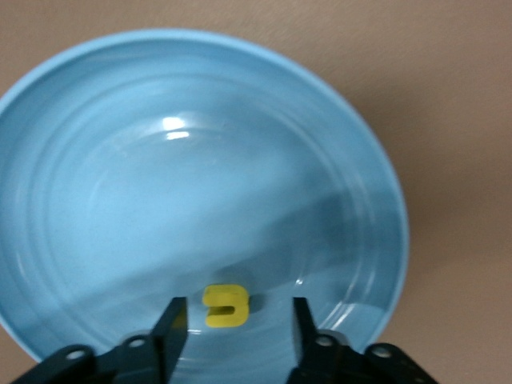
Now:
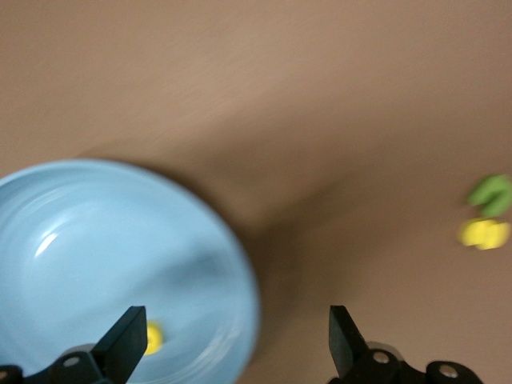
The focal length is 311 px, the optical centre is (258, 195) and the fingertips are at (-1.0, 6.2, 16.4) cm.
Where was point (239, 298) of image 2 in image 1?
[374, 271]
